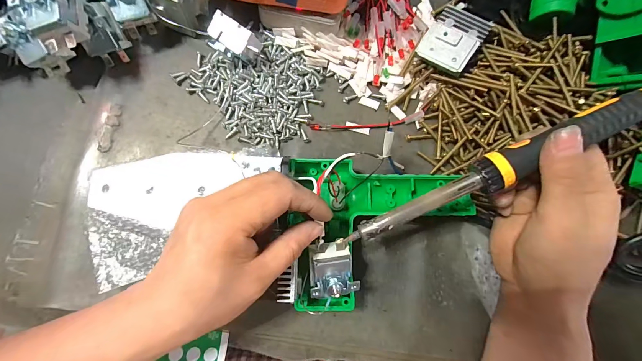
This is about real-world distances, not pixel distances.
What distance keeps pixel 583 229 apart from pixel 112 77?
1.224ft

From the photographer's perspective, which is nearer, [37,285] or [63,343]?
[63,343]

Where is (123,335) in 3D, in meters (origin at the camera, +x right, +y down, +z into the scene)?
(-0.105, 0.082, 0.146)

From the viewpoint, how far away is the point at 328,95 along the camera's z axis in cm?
26.5

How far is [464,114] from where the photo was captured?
257mm

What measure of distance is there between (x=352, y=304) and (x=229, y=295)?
0.100 m

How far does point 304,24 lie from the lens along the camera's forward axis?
250 millimetres

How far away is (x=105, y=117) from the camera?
242mm

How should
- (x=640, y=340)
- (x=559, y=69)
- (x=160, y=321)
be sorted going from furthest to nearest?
(x=640, y=340) → (x=559, y=69) → (x=160, y=321)

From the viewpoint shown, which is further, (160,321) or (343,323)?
(343,323)

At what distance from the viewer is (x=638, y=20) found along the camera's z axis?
0.216 m

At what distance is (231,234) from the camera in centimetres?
14.4

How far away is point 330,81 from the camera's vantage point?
0.268m

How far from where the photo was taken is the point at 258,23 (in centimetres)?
26.8

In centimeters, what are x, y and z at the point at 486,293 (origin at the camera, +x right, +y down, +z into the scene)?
(14.8, 10.1, 24.6)

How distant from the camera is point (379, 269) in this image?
24.0 centimetres

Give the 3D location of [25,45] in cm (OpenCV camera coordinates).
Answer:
(-22.7, -10.4, 21.2)

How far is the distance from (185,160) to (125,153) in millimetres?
64

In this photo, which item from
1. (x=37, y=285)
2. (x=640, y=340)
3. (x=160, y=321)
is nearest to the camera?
(x=160, y=321)

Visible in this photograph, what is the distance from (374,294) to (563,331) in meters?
0.124

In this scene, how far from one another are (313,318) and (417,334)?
89 mm

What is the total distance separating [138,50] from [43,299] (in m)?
0.220

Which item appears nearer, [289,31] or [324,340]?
[324,340]
